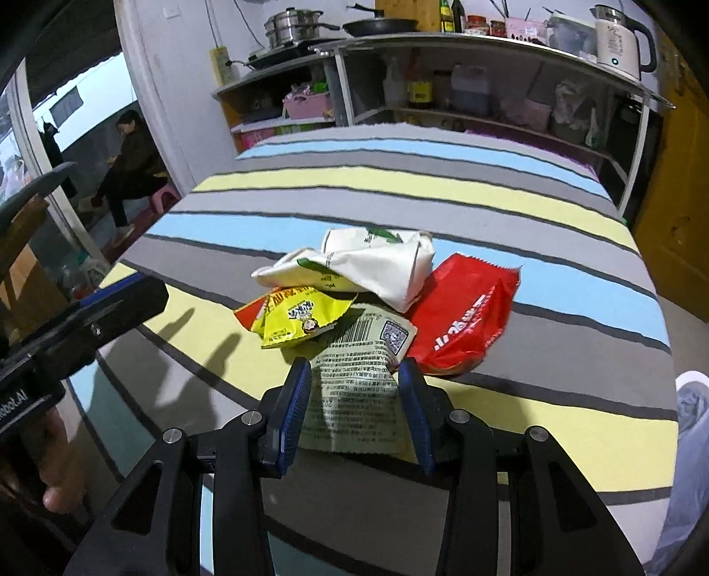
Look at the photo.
> Quick one: how much further out is the striped bed at [465, 186] than the yellow packet at [297, 319]? Roughly is fine. Spell it out.
ninety-nine millimetres
> Report the depth value at the pale printed wrapper at [361, 381]. Roughly is fine. Spell it out.
one hundred eleven millimetres
> Can you measure the red bag at [465, 319] to the white bag at [377, 266]? Roughly is fine. Spell it out.
fifty millimetres
> Range to the red bag at [465, 319]? Roughly is fine. Spell it out.
one hundred twenty-four millimetres
> the depth at the white bag at [377, 266]? Roughly is fine. Spell it out.
one hundred twenty-three millimetres
